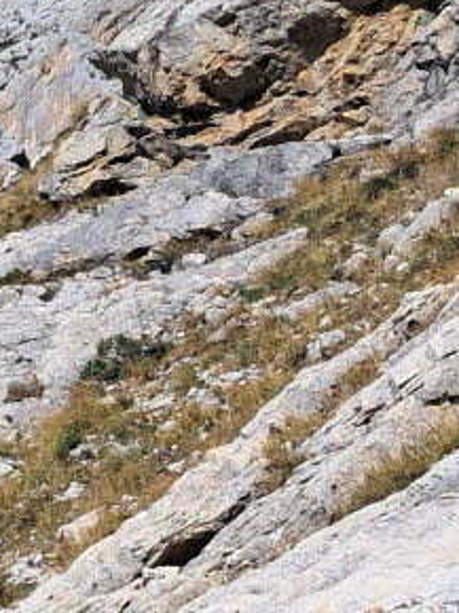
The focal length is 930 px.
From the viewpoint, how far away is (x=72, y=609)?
8591 mm

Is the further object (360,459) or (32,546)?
(32,546)

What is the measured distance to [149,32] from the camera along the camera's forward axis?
2600 centimetres

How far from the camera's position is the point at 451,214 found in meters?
16.3

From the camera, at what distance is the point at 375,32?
2428 centimetres

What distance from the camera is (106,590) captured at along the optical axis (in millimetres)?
8757

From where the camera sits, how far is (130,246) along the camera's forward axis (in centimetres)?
2260

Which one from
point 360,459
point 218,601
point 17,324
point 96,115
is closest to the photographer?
point 218,601

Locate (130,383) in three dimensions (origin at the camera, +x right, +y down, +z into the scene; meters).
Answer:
(-1.86, 1.44, 17.28)

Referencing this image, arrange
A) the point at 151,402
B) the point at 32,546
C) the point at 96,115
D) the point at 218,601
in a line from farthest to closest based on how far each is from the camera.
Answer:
the point at 96,115, the point at 151,402, the point at 32,546, the point at 218,601

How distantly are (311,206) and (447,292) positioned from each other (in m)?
9.38

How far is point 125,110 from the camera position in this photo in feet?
89.7

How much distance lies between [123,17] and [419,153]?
1409cm

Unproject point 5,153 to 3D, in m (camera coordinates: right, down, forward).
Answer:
(-7.91, -5.37, 33.18)

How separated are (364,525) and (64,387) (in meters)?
12.1

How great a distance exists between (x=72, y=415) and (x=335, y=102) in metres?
11.9

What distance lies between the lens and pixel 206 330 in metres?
18.2

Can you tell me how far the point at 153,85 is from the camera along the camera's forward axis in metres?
25.4

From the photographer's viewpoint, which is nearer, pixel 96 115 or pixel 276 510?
pixel 276 510

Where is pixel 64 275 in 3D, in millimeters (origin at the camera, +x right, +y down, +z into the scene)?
(-4002, -734, 22603)

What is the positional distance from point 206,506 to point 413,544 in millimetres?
3938

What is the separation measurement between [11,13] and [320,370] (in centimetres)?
3551

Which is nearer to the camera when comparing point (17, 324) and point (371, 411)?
point (371, 411)
